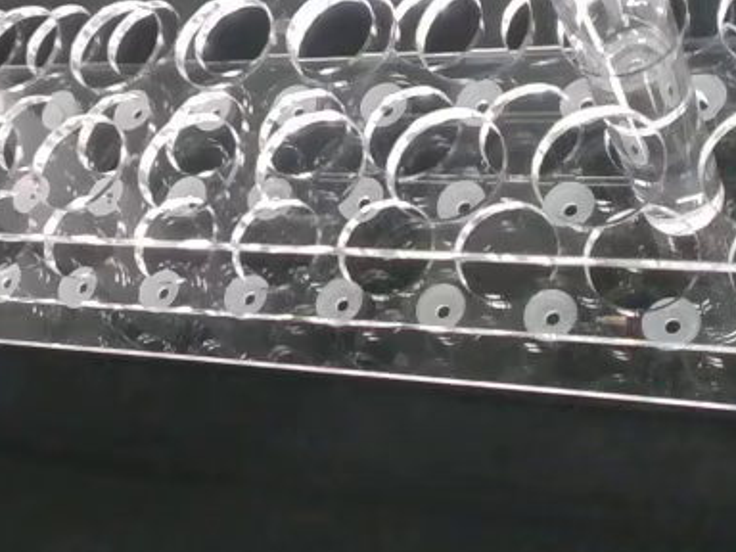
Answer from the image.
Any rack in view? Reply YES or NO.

YES.

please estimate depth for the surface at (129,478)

Approximately 264 mm.

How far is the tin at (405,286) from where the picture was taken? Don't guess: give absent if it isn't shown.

absent

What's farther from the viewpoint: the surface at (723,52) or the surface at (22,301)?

The surface at (22,301).

